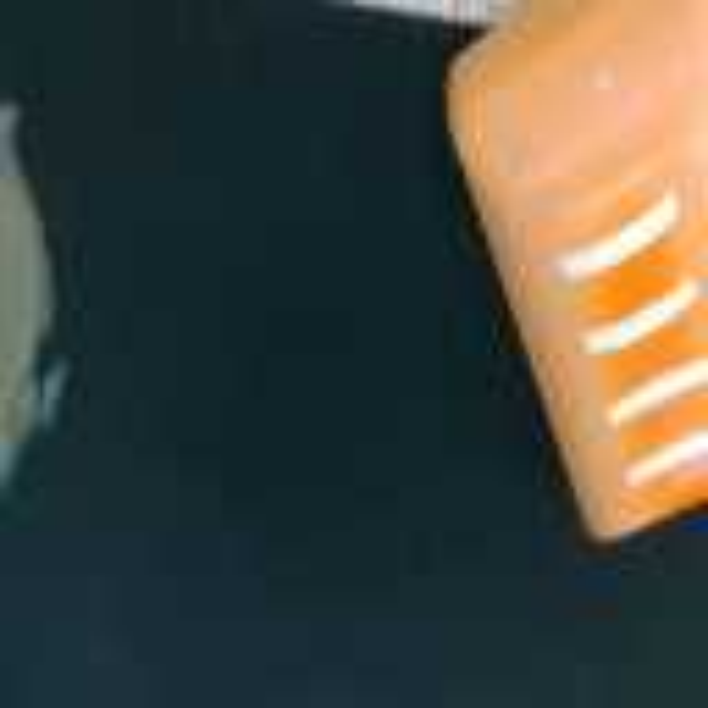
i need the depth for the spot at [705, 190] Somewhere near 5.0 inches.
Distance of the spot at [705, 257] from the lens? Looks like 5.2 inches.
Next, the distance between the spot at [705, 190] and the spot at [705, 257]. They're about 0.4 inches apart.
